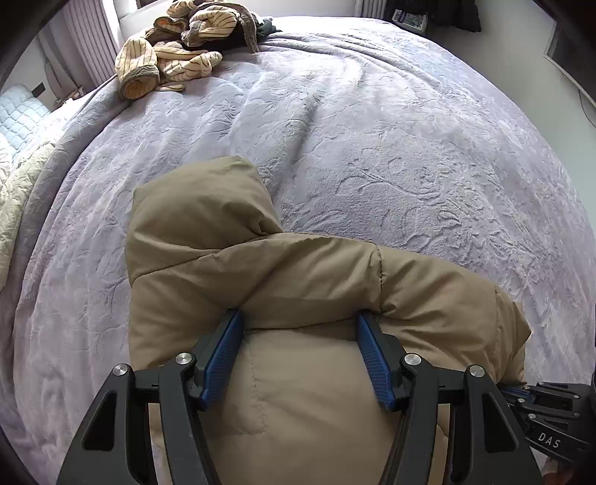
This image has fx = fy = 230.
Operator: Let me know the depth of the spot at column 457, row 311. Reply in plain English.
Robot: About 3.7 inches from the camera.
Operator: distance camera the spot at column 119, row 165
Reply in plain English.
Robot: Around 10.7 inches.
Operator: Which object, the spot at column 320, row 86 or the spot at column 283, row 381, has more distance to the camera? Reply in plain English.
Robot: The spot at column 320, row 86.
Operator: Determine the additional camera distance of the spot at column 278, row 168 over the spot at column 150, row 291. Reply in plain English.
Robot: My estimate is 5.6 inches.
